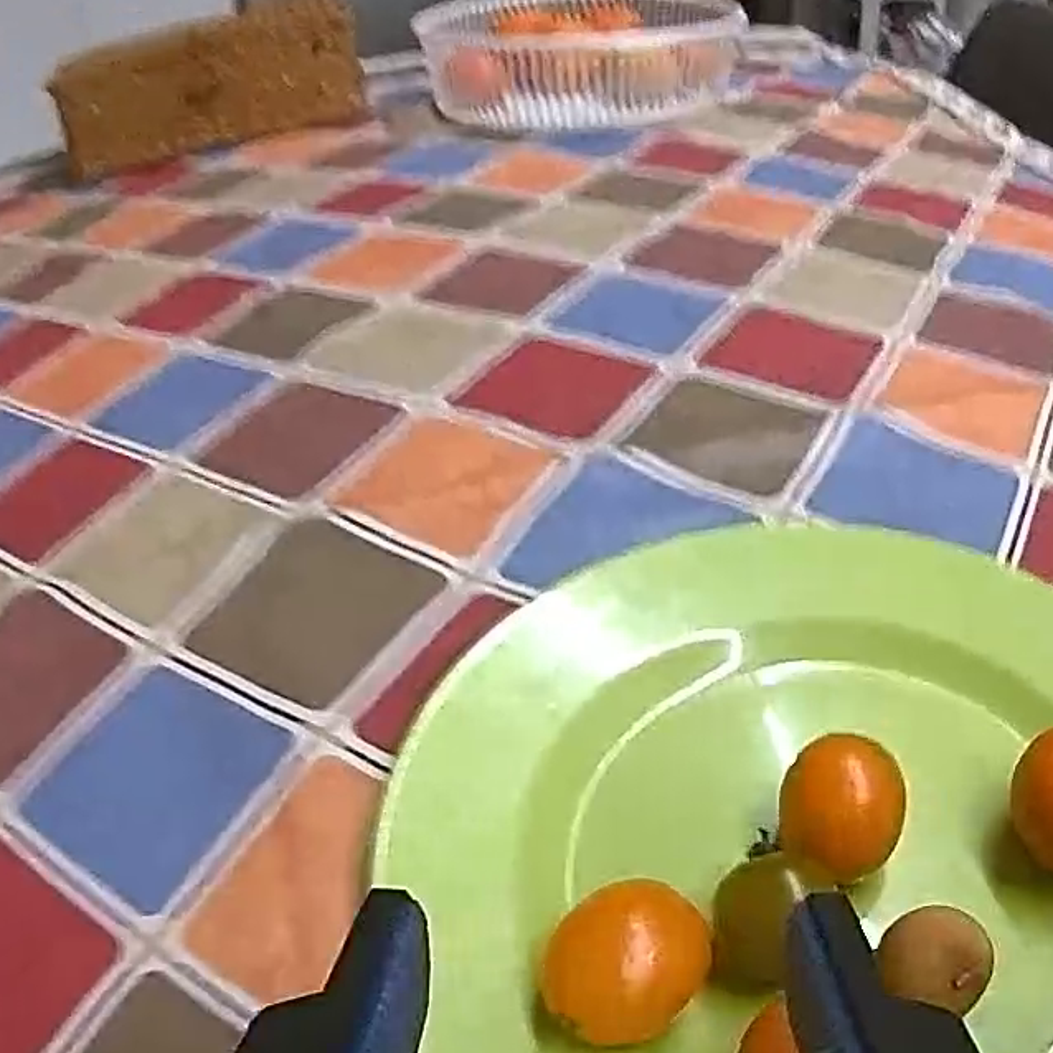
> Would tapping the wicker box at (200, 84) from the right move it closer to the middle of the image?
No.
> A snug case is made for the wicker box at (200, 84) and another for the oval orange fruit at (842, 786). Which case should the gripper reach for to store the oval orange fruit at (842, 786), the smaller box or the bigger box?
The smaller box.
